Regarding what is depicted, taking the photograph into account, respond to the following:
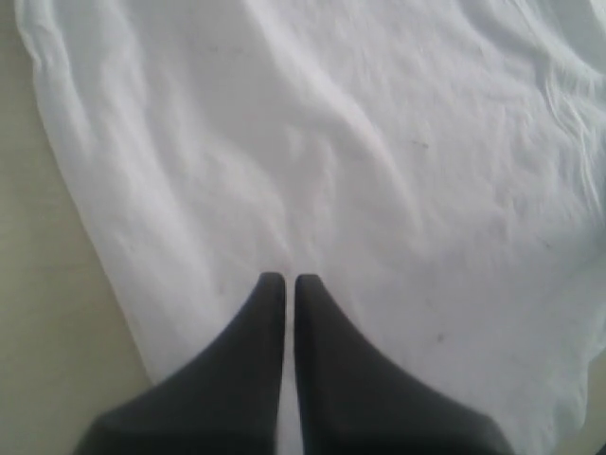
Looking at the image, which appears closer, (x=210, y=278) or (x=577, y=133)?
(x=210, y=278)

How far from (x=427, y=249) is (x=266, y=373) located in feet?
0.696

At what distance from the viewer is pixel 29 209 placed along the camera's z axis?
0.572 ft

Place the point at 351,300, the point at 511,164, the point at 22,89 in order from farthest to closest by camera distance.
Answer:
the point at 511,164 > the point at 351,300 > the point at 22,89

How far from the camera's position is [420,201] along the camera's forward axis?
0.889ft

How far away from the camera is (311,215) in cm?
23.3

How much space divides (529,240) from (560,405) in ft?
0.346

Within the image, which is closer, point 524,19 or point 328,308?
point 328,308

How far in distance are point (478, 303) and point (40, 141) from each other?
0.244 m

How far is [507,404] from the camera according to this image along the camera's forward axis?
0.912ft

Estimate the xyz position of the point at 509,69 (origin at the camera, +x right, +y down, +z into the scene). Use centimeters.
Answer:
(14.9, -9.7, 33.5)

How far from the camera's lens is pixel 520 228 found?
311 mm

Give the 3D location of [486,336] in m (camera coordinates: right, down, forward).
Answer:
(0.110, 0.077, 0.279)

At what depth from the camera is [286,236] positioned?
22.4 centimetres

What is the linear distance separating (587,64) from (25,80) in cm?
40.5

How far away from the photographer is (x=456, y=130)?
0.298 metres

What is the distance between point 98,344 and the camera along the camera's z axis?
0.179m

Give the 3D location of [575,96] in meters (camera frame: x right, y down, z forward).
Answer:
(0.215, -0.086, 0.370)

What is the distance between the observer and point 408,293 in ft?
0.839

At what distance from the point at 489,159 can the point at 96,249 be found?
0.244 m

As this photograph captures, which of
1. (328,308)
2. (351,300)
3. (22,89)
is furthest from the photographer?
(351,300)

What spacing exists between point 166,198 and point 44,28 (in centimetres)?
8.0

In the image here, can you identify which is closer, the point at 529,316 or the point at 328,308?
the point at 328,308
